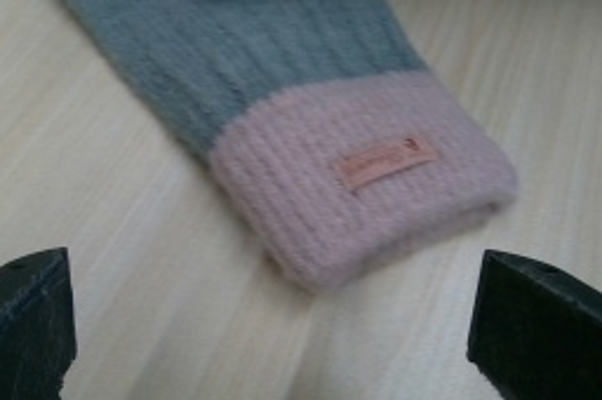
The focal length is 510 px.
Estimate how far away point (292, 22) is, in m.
0.178
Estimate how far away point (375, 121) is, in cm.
15.5
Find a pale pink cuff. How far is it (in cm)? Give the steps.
Location: (360, 168)
Edge pixels: (324, 82), (399, 252)
Size in the image = sqrt((399 - 324)^2 + (252 - 82)^2) = 186 px
True size ≈ 5.7 cm
Depth = focal length * true size / size in the image = 510 * 5.7 / 186 = 15.6 cm
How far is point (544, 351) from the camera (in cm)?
7.8
